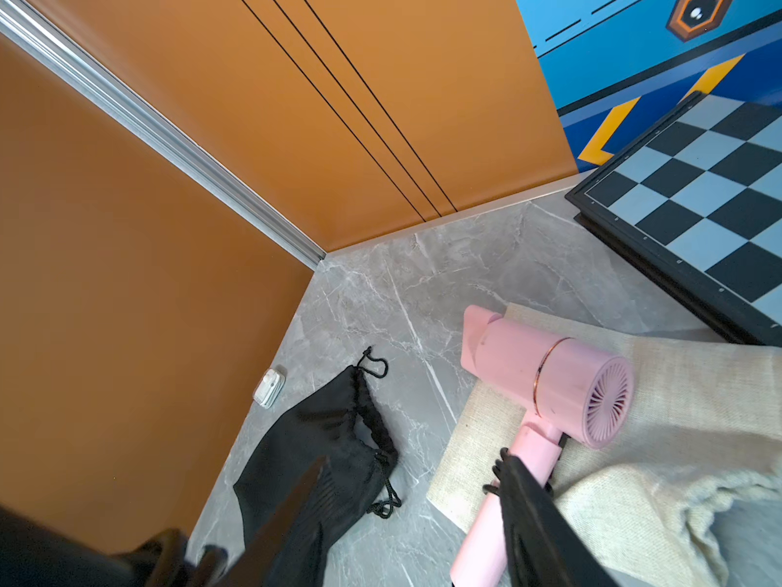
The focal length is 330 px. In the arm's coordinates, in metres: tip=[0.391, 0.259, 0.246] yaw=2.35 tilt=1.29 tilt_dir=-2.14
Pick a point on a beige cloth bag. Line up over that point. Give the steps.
Beige cloth bag: at (720, 437)
Where the gripper would land: (614, 557)
Error right in the picture: about 0.088 m
Error up in the picture: about 0.054 m
Picture right, in the arm's axes = (cos(yaw), sin(yaw)) = (cos(2.35), sin(2.35)) = (-0.703, 0.711)
Picture up, in the arm's axes = (-sin(yaw), cos(yaw)) = (-0.711, -0.703)
Move = error right * picture right + error up * picture up = 0.088 * (-0.703, 0.711) + 0.054 * (-0.711, -0.703) = (-0.100, 0.025) m
Target = tip + move = (0.391, 0.259) + (-0.100, 0.025) = (0.291, 0.284) m
Distance to move = sqrt((-0.100)^2 + 0.025^2) = 0.103 m
Lined up already (within 0.02 m)? 0.103 >= 0.02, so no
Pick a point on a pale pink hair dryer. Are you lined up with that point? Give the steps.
Pale pink hair dryer: at (570, 382)
Where the gripper would land: (614, 557)
Error right in the picture: about 0.021 m, ignoring height (the point only appears left of the landing spot because of the viewpoint)
Error up in the picture: about 0.085 m
Picture right, in the arm's axes = (cos(yaw), sin(yaw)) = (cos(2.35), sin(2.35)) = (-0.703, 0.711)
Picture up, in the arm's axes = (-sin(yaw), cos(yaw)) = (-0.711, -0.703)
Move = error right * picture right + error up * picture up = 0.021 * (-0.703, 0.711) + 0.085 * (-0.711, -0.703) = (-0.075, -0.045) m
Target = tip + move = (0.391, 0.259) + (-0.075, -0.045) = (0.316, 0.214) m
Distance to move = sqrt((-0.075)^2 + (-0.045)^2) = 0.087 m
Lined up (within 0.02 m)? 0.087 >= 0.02, so no
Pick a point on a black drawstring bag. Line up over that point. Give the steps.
Black drawstring bag: at (313, 431)
Where the gripper would land: (614, 557)
Error right in the picture: about -0.313 m
Error up in the picture: about 0.137 m
Picture right, in the arm's axes = (cos(yaw), sin(yaw)) = (cos(2.35), sin(2.35)) = (-0.703, 0.711)
Picture up, in the arm's axes = (-sin(yaw), cos(yaw)) = (-0.711, -0.703)
Move = error right * picture right + error up * picture up = -0.313 * (-0.703, 0.711) + 0.137 * (-0.711, -0.703) = (0.123, -0.319) m
Target = tip + move = (0.391, 0.259) + (0.123, -0.319) = (0.514, -0.060) m
Distance to move = sqrt(0.123^2 + (-0.319)^2) = 0.342 m
Lined up already (within 0.02 m)? 0.342 >= 0.02, so no
